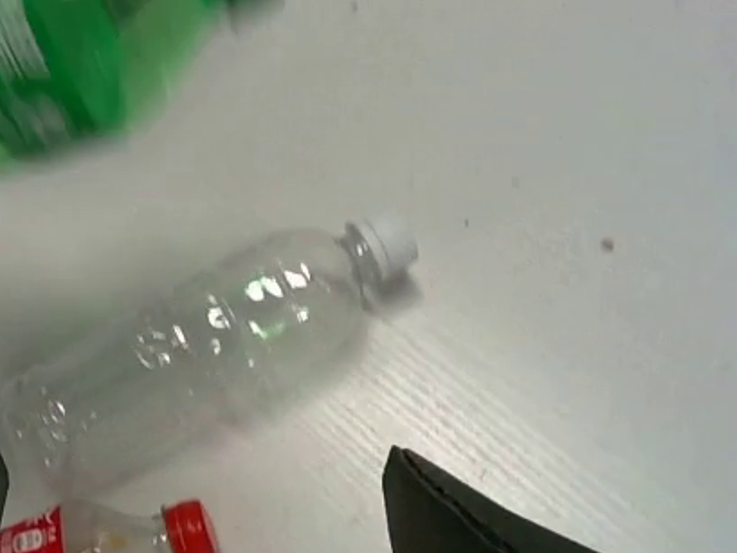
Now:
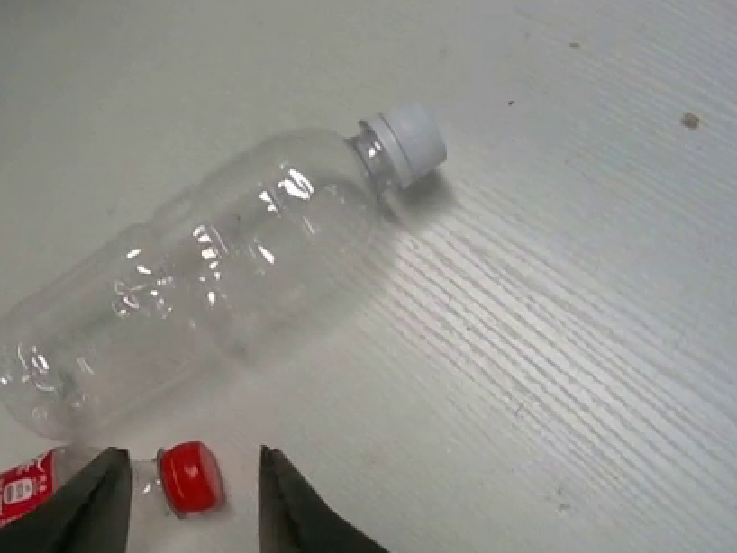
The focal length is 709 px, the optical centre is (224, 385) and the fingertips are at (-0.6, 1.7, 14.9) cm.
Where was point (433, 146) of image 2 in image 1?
[409, 248]
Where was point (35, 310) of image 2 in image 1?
[59, 364]
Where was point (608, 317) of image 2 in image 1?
[552, 399]
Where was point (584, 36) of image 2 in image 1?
[525, 172]
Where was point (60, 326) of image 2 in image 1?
[80, 380]
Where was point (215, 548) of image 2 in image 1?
out of view
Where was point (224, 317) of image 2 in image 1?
[222, 386]
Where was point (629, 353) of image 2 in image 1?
[572, 428]
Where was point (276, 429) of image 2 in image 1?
[265, 491]
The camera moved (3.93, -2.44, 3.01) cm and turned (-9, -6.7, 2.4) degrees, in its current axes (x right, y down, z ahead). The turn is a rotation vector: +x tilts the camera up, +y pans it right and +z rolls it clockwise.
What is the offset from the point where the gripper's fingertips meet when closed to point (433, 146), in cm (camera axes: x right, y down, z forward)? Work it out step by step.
In image 1: (409, 248)
Lens distortion: small
With the camera's turn undone = (409, 248) rotated by (9, 6.7, -2.4) degrees = (503, 109)
Parallax in x = 503 - 433 = 70 px
Pixels from centre = 503 - 224 = 279 px
Depth = (focal length · move right - pixels from centre · move ahead) / parallax = (709 · 3.93 - 279 · 3.01) / 70 = (2786.37 - 839.79) / 70 = 1946.58 / 70 = 27.8 cm
Right of the camera = (x - centre x) · depth / focal length = (433 - 224) · 27.8 / 709 = 8.2 cm
Down from the camera = (y - centre y) · depth / focal length = (146 - 385) · 27.8 / 709 = -9.4 cm
From the fingertips = (right, down, depth) - fingertips = (8.2, -9.4, 27.8) - (-0.6, 1.7, 14.9) = (8.8, -11.1, 12.9) cm
Would closing now pinch that exact spot? no
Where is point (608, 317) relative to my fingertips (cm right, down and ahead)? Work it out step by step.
In image 1: (552, 399)
Lens distortion: small
With the camera's turn undone = (552, 399) rotated by (9, 6.7, -2.4) degrees = (661, 267)
Parallax in x = 661 - 608 = 53 px
Pixels from centre = 661 - 224 = 437 px
Depth = (focal length · move right - pixels from centre · move ahead) / parallax = (709 · 3.93 - 437 · 3.01) / 53 = (2786.37 - 1315.37) / 53 = 1471 / 53 = 27.8 cm
Right of the camera ≈ 15.3 cm
Down from the camera ≈ -2.7 cm
From the fingertips = (right, down, depth) - fingertips = (15.3, -2.7, 27.8) - (-0.6, 1.7, 14.9) = (15.9, -4.4, 12.9) cm
Would closing now pinch that exact spot? no
